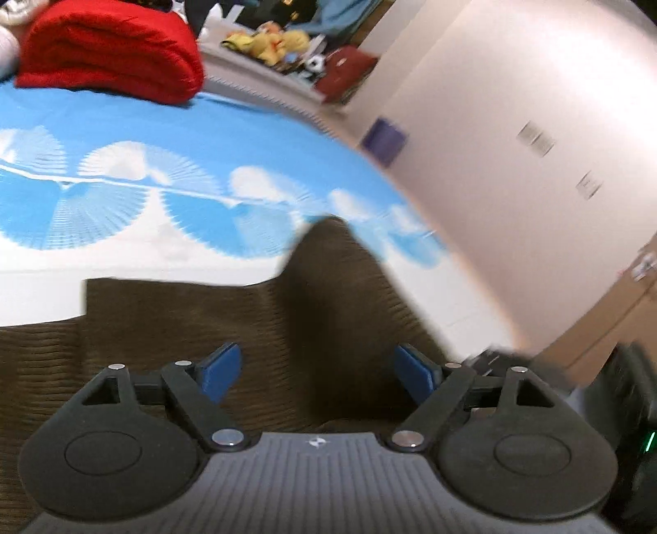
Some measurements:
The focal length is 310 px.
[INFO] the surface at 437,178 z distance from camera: 152.1 centimetres
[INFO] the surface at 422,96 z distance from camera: 153.9 centimetres
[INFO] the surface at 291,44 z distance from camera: 132.7 centimetres
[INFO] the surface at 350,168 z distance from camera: 117.3 centimetres
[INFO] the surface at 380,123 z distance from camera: 153.8 centimetres
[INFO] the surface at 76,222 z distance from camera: 30.6 centimetres
